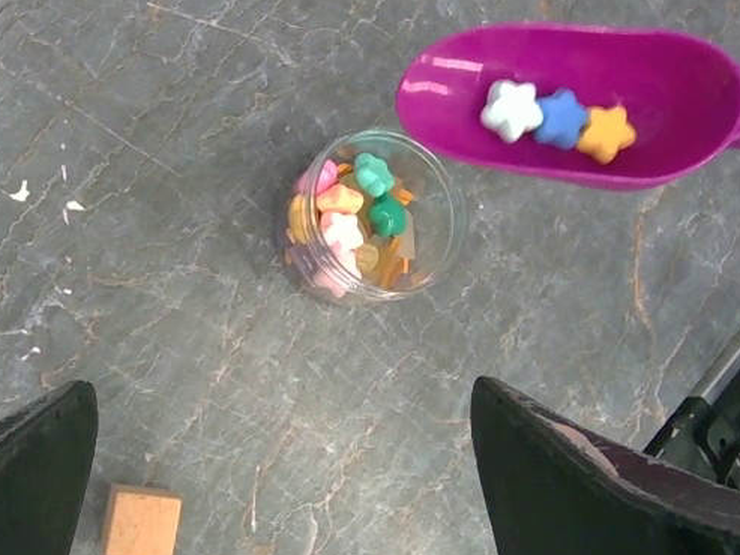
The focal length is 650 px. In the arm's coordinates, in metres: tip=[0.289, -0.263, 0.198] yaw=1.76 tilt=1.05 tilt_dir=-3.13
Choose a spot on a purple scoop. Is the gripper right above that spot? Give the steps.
Purple scoop: pixel (701, 102)
Spot straight below the gripper: (174, 399)
Gap right in the picture ~ 0.170 m
Gap up in the picture ~ 0.105 m
Picture right, in the arm's axes = (cos(yaw), sin(yaw)) = (cos(1.76), sin(1.76)) = (-0.188, 0.982)
Picture up, in the arm's axes = (-sin(yaw), cos(yaw)) = (-0.982, -0.188)
Move = gap right * picture right + gap up * picture up = 0.170 * (-0.188, 0.982) + 0.105 * (-0.982, -0.188) = (-0.135, 0.147) m
Goal = tip + move = (0.289, -0.263) + (-0.135, 0.147) = (0.154, -0.116) m
Length of the move = sqrt((-0.135)**2 + 0.147**2) = 0.200 m
Lined up (within 0.02 m)? 0.200 >= 0.02, so no
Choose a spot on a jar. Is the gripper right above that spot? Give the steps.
Jar: pixel (400, 260)
Spot straight below the gripper: (174, 399)
Gap right in the picture ~ 0.119 m
Gap up in the picture ~ 0.075 m
Picture right, in the arm's axes = (cos(yaw), sin(yaw)) = (cos(1.76), sin(1.76)) = (-0.188, 0.982)
Picture up, in the arm's axes = (-sin(yaw), cos(yaw)) = (-0.982, -0.188)
Move = gap right * picture right + gap up * picture up = 0.119 * (-0.188, 0.982) + 0.075 * (-0.982, -0.188) = (-0.096, 0.103) m
Goal = tip + move = (0.289, -0.263) + (-0.096, 0.103) = (0.193, -0.160) m
Length of the move = sqrt((-0.096)**2 + 0.103**2) = 0.141 m
Lined up (within 0.02 m)? 0.141 >= 0.02, so no
